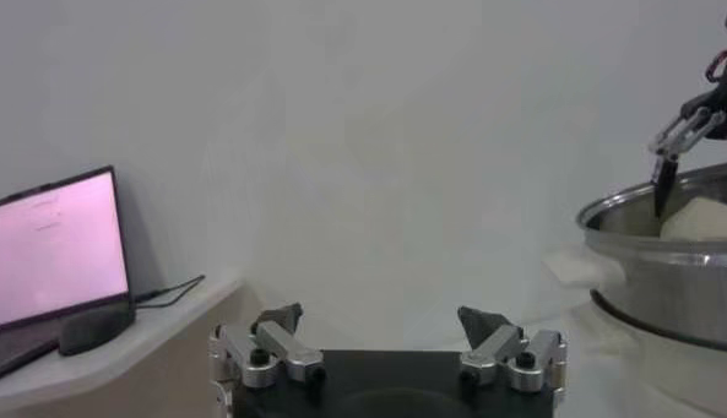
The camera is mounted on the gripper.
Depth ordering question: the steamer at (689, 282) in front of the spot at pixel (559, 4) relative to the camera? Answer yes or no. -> yes
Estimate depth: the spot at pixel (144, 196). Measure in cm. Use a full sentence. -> The estimated depth of the spot at pixel (144, 196) from the camera is 72.6 centimeters.
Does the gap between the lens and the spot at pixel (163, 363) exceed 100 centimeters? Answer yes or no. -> no
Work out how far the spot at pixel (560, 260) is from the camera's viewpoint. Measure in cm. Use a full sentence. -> The depth of the spot at pixel (560, 260) is 35.3 centimeters.
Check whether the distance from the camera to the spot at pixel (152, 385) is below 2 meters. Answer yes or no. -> yes
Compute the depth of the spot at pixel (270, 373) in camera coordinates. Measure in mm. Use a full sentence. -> The camera is separated from the spot at pixel (270, 373) by 146 millimeters.
